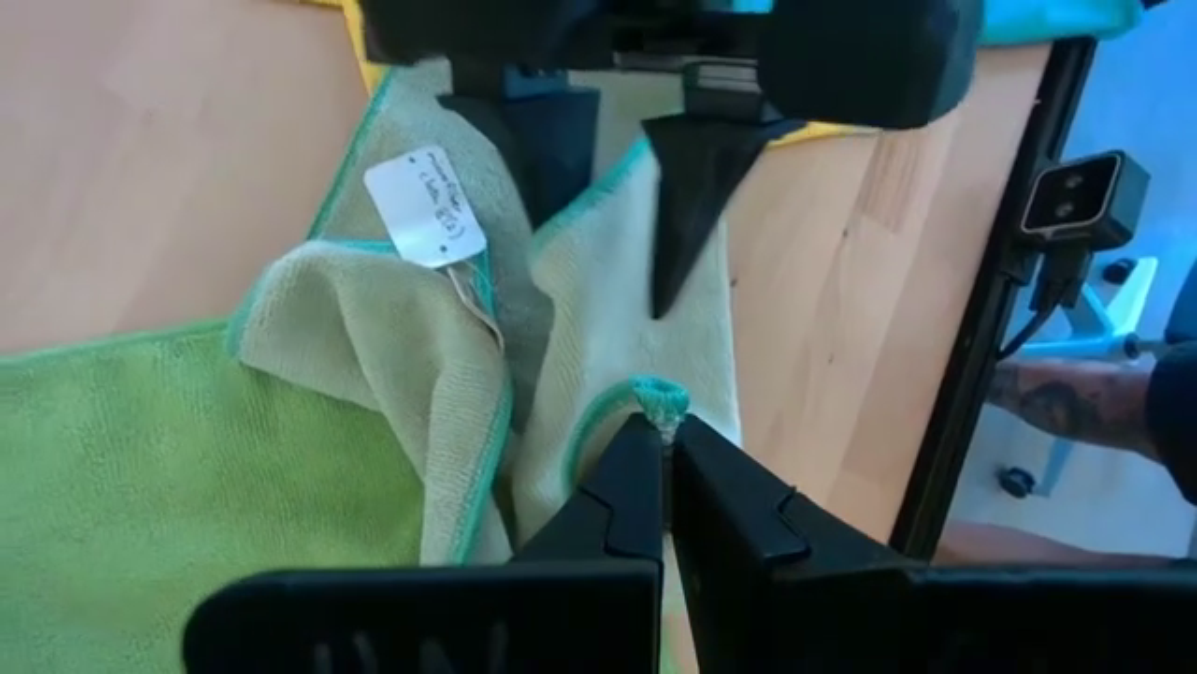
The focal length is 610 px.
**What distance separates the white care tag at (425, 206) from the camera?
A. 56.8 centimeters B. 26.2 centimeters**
B

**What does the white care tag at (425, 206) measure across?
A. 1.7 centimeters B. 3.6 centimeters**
B

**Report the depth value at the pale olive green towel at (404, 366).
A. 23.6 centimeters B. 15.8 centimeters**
A

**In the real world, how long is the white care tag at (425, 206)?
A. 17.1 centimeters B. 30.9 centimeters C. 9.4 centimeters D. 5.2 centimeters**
D

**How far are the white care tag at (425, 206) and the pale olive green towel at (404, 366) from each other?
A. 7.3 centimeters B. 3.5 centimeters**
A

